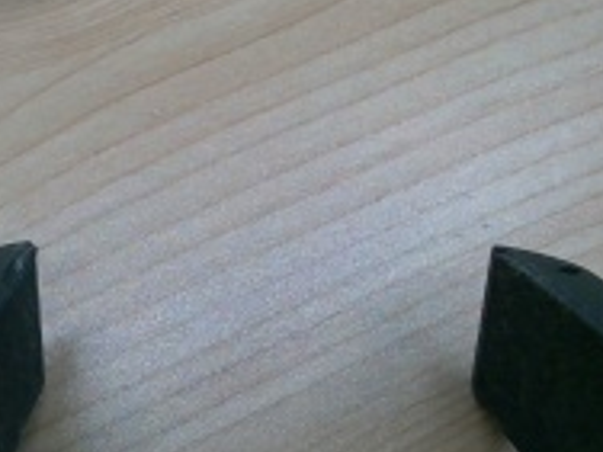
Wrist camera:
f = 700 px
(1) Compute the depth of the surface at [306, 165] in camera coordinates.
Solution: 13.1 centimeters
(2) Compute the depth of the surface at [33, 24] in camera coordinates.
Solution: 14.1 centimeters
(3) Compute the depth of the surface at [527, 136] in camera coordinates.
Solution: 14.0 centimeters
